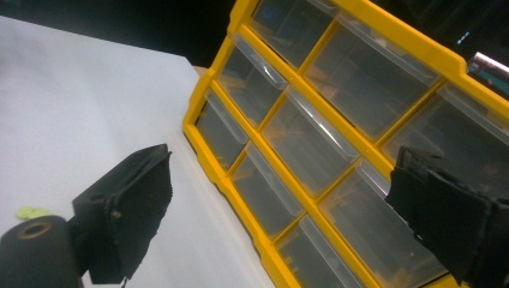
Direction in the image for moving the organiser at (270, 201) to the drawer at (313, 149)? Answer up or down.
Up.
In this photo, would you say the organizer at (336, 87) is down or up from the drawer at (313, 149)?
Up.
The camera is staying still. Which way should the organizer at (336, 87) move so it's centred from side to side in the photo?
Left.
